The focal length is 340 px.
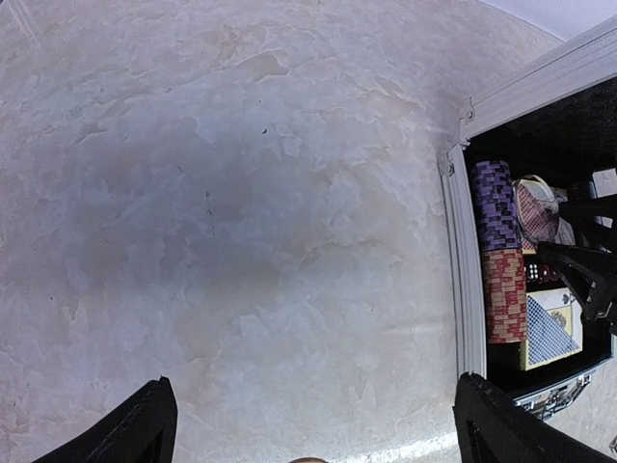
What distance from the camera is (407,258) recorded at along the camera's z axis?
0.246 meters

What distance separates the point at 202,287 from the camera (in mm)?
211

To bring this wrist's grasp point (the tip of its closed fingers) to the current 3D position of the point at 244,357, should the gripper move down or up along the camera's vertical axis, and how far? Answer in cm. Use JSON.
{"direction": "down", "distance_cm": 3.0}

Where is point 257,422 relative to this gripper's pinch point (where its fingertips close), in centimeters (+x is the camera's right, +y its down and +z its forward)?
(-3.5, 7.3, 10.4)

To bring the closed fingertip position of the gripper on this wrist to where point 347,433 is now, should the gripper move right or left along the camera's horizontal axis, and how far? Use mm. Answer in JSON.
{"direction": "right", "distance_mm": 25}

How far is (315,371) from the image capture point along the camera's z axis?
0.702 ft

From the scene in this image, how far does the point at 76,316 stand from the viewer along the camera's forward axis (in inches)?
7.37

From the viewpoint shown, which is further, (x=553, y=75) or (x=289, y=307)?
(x=289, y=307)

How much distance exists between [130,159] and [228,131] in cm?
7.5

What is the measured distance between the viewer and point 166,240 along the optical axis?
0.213 m

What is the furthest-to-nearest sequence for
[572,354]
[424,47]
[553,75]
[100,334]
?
[424,47] → [572,354] → [100,334] → [553,75]

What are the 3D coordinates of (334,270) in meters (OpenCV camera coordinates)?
(0.017, 0.026, 0.232)

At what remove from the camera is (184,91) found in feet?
0.785

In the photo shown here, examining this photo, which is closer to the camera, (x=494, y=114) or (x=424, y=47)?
(x=494, y=114)

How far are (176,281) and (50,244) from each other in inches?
3.97

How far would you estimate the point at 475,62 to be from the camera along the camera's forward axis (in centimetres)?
32.2

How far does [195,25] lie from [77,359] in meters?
0.285

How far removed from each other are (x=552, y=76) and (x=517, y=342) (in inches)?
7.86

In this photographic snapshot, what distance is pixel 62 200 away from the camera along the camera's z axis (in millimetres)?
201

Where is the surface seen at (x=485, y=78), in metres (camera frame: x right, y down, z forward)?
(0.196, -0.171, 0.319)

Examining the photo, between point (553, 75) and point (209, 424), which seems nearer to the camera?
point (553, 75)

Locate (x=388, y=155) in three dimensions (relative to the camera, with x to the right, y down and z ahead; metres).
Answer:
(0.063, -0.061, 0.263)

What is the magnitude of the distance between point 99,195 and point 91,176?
18mm

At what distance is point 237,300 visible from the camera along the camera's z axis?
0.703 feet

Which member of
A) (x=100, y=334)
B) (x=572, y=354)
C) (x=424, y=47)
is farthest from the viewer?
(x=424, y=47)

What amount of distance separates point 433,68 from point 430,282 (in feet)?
0.697

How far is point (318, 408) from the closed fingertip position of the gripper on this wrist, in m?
0.133
